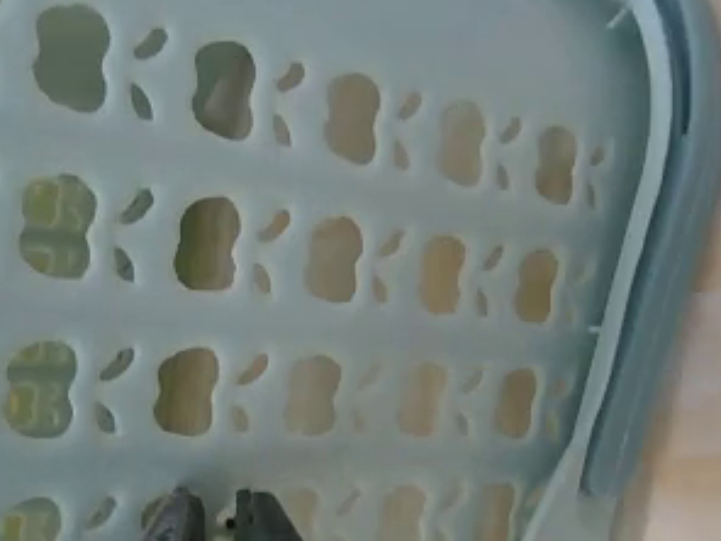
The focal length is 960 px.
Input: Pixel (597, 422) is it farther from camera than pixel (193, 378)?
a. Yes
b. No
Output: a.
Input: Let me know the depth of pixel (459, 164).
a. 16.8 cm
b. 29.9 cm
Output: a.
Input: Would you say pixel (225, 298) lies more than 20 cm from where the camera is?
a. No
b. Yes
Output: a.
